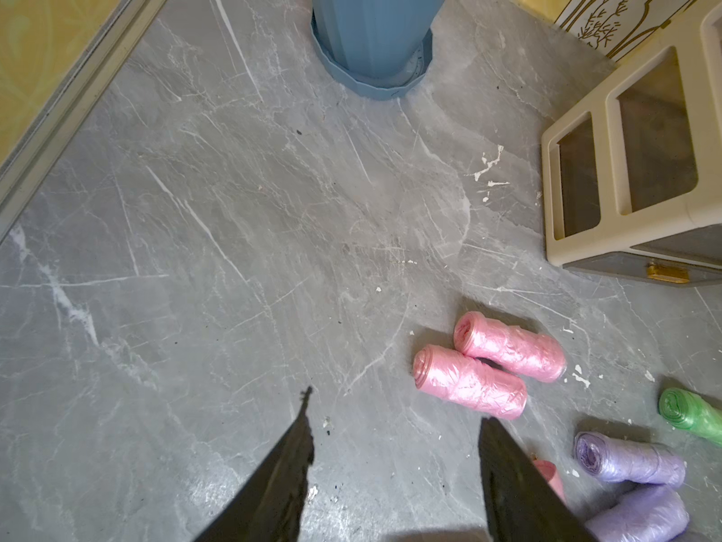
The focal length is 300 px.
What is the distance between the camera and point [118, 394]? Tell me briefly.
Answer:
The distance from the camera to point [118, 394] is 24.3 centimeters.
I need to know: is point [715, 169] over 8.5 centimeters from the camera? Answer yes or no.
Answer:
yes
Which is the far one, point [704, 303] or point [140, 463]? Tell me briefly.
Answer:
Seen from the camera, of point [704, 303] and point [140, 463] the further one is point [704, 303].
distance point [704, 303] and point [715, 169]
Tell me briefly.
Answer:
The straight-line distance between point [704, 303] and point [715, 169] is 29.8 centimeters.
What is the direct line distance between point [140, 463] and point [379, 23]? Tell me briefly.
Answer:
Point [140, 463] and point [379, 23] sit about 36.4 centimeters from each other.
Taking depth into account, what's the distance between point [586, 444] and point [118, 394]? Tell me briefly.
Answer:
Point [586, 444] and point [118, 394] sit about 40.5 centimeters from each other.
